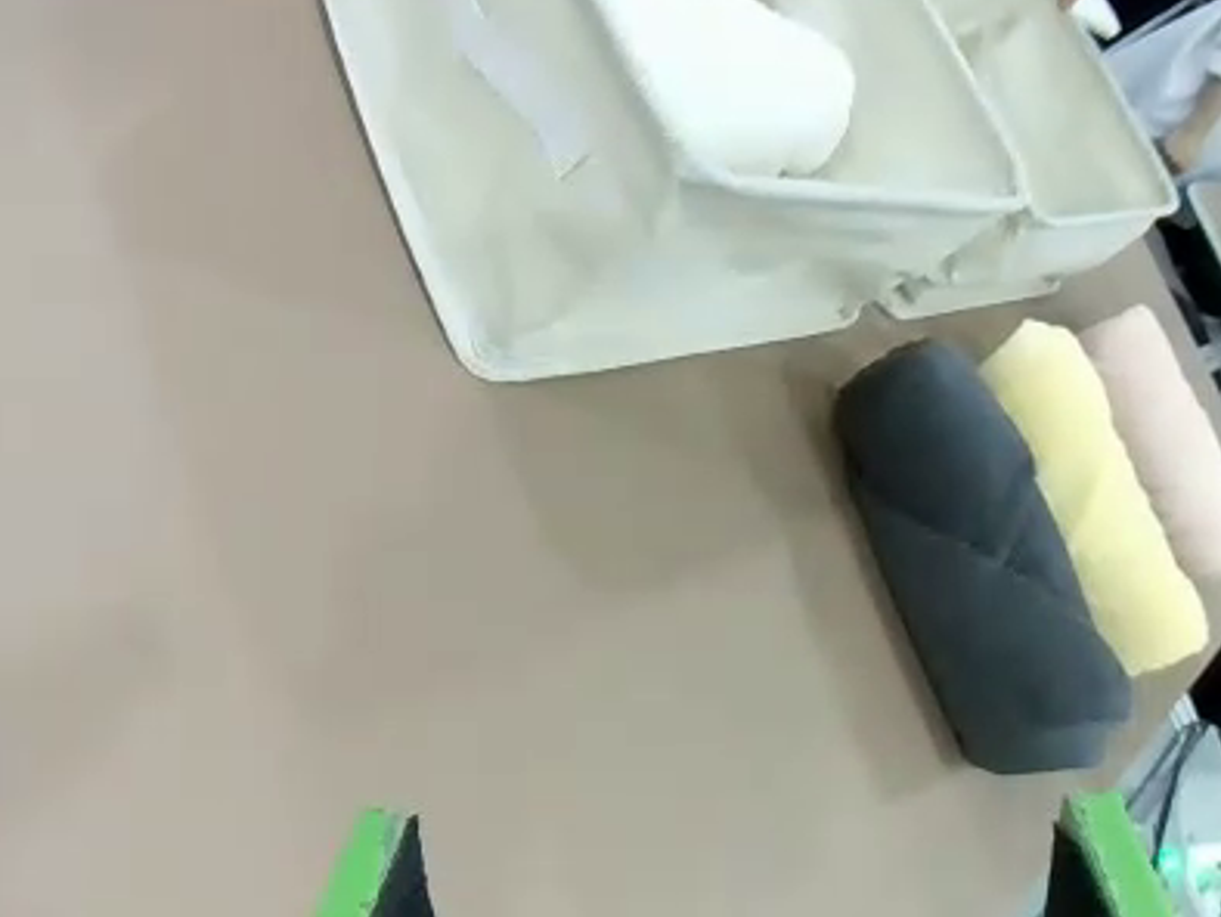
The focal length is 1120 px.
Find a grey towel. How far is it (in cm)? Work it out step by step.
Position in the image: (983, 549)
Opposite edges: (885, 357), (1065, 768)
Apparent span = √((1065 - 885)² + (768 - 357)²) = 449 px
Real span ≈ 21.4 cm
Depth = focal length · real span / apparent span = 1120 · 21.4 / 449 = 53.4 cm
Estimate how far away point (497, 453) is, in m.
0.424
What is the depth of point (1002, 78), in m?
0.835
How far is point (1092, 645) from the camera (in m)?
0.514
